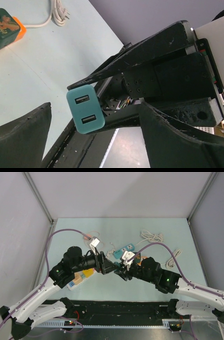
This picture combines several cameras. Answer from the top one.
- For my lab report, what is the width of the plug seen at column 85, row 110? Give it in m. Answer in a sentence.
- The span of the plug seen at column 85, row 110 from edge to edge is 0.026 m.
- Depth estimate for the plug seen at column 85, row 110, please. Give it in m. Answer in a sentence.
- The range from the camera to the plug seen at column 85, row 110 is 0.149 m.
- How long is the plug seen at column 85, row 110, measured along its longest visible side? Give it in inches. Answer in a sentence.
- The object referred to as the plug seen at column 85, row 110 is roughly 1.6 in long.
